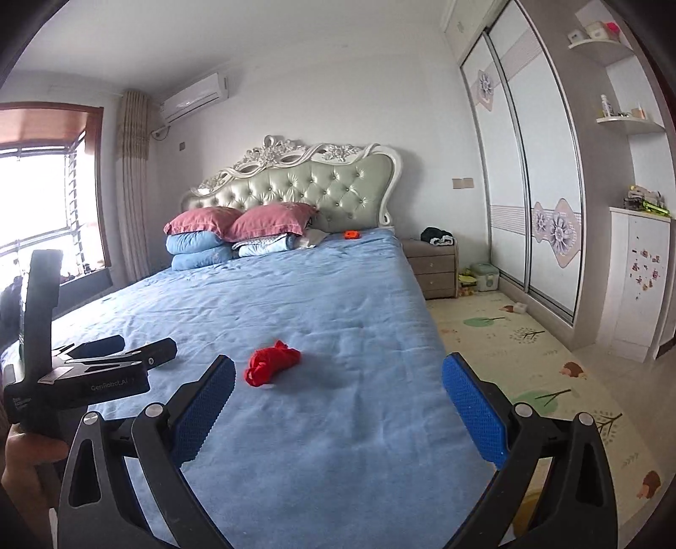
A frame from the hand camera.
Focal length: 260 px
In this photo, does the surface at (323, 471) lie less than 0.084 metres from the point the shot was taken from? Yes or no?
No

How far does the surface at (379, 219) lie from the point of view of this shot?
About 1.987 metres

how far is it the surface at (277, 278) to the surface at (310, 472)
About 0.814 metres

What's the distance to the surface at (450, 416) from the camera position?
About 0.235 metres

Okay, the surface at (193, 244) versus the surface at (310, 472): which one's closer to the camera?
The surface at (310, 472)

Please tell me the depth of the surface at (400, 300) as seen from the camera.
About 0.595 metres

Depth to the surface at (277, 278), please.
About 0.953 metres

